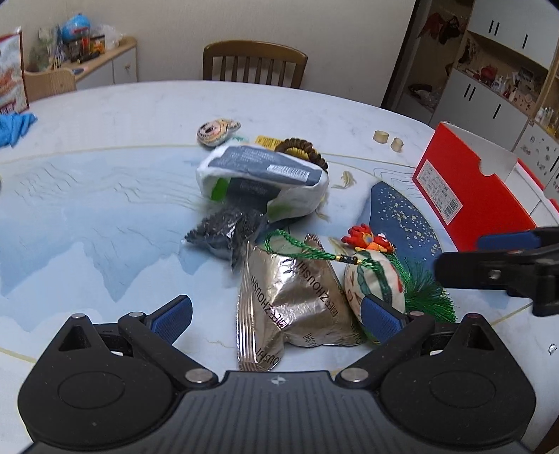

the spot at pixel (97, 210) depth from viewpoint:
9.2 inches
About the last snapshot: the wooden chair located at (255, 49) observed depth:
37.8 inches
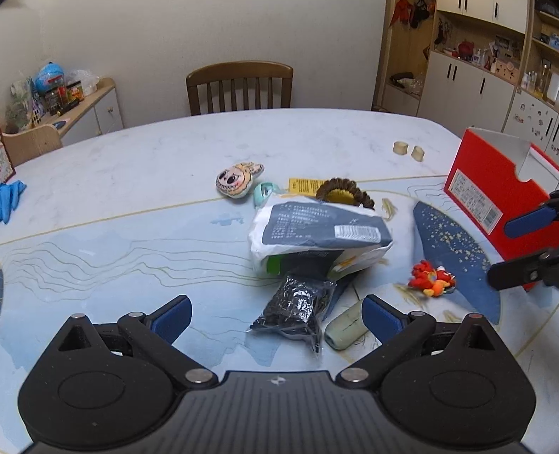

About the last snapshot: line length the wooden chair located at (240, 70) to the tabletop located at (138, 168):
32.6 inches
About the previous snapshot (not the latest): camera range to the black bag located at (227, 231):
8.0 inches
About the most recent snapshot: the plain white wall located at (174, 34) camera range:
32.3 inches
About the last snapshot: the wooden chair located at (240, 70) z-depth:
38.1 inches
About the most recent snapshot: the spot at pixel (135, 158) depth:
15.3 inches
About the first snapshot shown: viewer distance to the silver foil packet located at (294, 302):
6.5 inches
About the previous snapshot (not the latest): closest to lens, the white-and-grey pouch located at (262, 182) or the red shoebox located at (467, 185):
the white-and-grey pouch
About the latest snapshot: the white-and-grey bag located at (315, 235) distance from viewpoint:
7.1 inches
